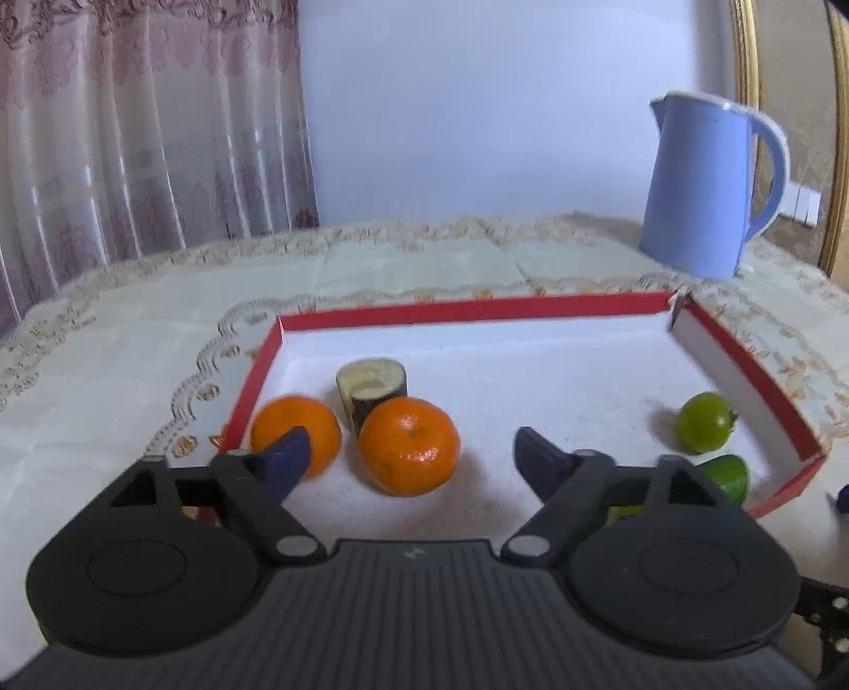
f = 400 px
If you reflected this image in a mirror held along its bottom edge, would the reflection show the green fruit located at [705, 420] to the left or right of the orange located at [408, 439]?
right
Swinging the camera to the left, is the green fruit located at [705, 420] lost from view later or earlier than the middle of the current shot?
earlier
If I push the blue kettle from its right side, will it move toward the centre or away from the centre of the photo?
toward the centre
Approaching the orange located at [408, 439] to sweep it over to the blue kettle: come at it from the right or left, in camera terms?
left
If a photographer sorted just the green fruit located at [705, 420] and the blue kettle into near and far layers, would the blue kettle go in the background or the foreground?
the background
